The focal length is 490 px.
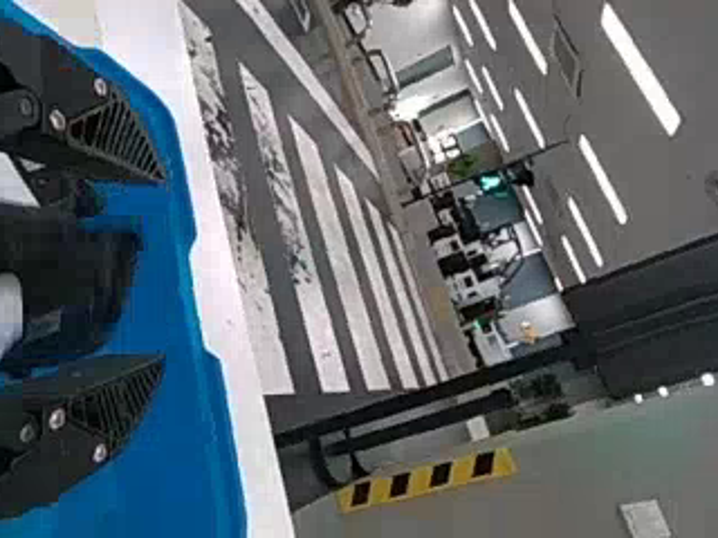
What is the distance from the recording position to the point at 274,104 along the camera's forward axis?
12.051 feet

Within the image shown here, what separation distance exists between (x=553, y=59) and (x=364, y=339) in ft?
14.806

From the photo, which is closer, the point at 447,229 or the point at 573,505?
the point at 573,505

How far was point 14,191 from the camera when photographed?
0.250 m

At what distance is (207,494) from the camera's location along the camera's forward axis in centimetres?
26.4

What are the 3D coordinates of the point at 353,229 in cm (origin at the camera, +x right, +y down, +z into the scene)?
(-6.0, -35.9, 446.8)

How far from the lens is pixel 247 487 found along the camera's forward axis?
395mm

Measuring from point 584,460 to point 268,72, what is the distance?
3.382 meters

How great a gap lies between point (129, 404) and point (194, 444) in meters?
0.134

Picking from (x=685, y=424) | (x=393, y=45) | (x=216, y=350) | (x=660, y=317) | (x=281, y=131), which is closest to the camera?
(x=216, y=350)

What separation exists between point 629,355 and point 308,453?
138.8cm

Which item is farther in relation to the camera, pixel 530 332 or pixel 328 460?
pixel 530 332

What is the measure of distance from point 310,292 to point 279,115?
59.93 inches

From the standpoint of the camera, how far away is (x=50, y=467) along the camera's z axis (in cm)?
12.5

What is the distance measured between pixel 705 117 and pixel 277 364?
133.67 inches

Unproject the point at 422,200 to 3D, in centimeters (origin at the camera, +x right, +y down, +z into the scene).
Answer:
(93.1, -101.5, 730.2)

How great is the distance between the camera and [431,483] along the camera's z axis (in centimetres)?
210.2

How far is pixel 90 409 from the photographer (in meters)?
0.140

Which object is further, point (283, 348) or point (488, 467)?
point (283, 348)

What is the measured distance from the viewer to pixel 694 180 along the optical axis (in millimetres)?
4015

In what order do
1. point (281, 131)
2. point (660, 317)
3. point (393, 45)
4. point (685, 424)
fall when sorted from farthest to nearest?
1. point (393, 45)
2. point (281, 131)
3. point (685, 424)
4. point (660, 317)

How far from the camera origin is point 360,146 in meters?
6.639

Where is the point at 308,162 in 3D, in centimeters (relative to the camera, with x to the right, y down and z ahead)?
(-41.3, -85.9, 390.6)
